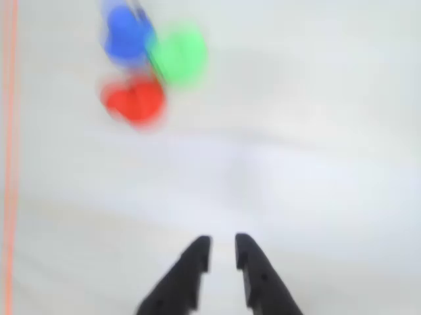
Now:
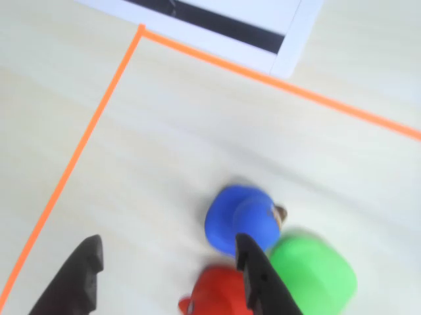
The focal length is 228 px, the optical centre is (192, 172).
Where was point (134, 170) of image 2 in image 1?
[64, 104]
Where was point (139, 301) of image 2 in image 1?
[94, 183]
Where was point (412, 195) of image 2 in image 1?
[246, 55]
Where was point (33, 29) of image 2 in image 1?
out of view
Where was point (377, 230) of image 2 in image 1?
[227, 86]
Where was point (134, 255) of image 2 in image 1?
[82, 158]
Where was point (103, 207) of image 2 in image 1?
[51, 136]
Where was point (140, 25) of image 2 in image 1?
out of view
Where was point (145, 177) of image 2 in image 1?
[73, 106]
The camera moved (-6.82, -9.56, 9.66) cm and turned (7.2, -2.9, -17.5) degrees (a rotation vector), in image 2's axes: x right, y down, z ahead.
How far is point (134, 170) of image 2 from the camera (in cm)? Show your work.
Match in image 1: (64, 104)
Lens distortion: small
Without the rotation = (64, 104) rotated by (-7.2, 2.9, 17.5) degrees = (103, 104)
Parallax in y = 104 - 170 = -66 px
Pixels from centre = 104 - 172 = -68 px
Depth = (focal length · move down - pixels from centre · move ahead) / parallax = (228 · (-9.56) - (-68) · 9.66) / (-66) = (-2179.68 - (-656.88)) / (-66) = -1522.8 / (-66) = 23.1 cm
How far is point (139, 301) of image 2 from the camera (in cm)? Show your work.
Match in image 1: (94, 183)
Lens distortion: small
Without the rotation = (94, 183) rotated by (-7.2, 2.9, 17.5) degrees = (104, 183)
Parallax in y = 183 - 301 = -118 px
Pixels from centre = 183 - 172 = 11 px
Depth = (focal length · move down - pixels from centre · move ahead) / parallax = (228 · (-9.56) - 11 · 9.66) / (-118) = (-2179.68 - 106.26) / (-118) = -2285.94 / (-118) = 19.4 cm
